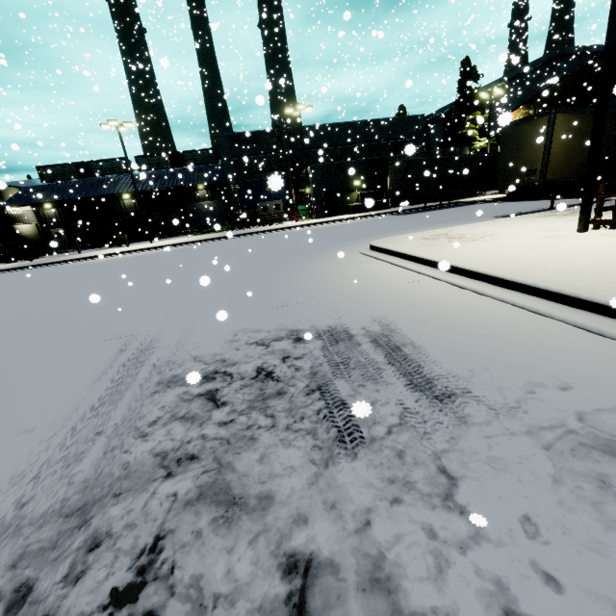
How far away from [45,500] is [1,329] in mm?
7706

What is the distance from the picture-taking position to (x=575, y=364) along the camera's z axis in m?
3.30

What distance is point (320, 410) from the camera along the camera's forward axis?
3109 millimetres

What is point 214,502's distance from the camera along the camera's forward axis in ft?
7.47

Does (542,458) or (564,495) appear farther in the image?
(542,458)

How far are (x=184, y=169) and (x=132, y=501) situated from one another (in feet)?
148

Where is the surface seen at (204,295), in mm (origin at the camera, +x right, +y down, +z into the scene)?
(-2813, -353, 8375)

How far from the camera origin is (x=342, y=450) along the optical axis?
2.58 metres

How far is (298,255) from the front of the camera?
1266 centimetres

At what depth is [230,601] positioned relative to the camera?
1684 millimetres

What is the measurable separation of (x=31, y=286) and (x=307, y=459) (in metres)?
17.6

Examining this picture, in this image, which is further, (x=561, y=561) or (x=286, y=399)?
(x=286, y=399)

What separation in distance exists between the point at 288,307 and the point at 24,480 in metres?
4.51

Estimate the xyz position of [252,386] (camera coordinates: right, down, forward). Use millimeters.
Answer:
(-668, 947, 3717)

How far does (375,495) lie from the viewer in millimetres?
2156

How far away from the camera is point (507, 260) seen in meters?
6.65

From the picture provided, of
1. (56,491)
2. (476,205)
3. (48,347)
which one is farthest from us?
(476,205)

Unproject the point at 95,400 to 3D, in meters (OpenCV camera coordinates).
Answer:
(-2.68, 1.17, 3.89)

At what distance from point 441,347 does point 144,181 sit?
42.8 metres

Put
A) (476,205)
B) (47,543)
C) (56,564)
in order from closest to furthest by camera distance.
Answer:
(56,564) < (47,543) < (476,205)

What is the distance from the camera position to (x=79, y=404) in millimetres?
3820

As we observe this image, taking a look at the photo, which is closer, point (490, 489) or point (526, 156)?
point (490, 489)

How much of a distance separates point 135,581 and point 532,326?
194 inches
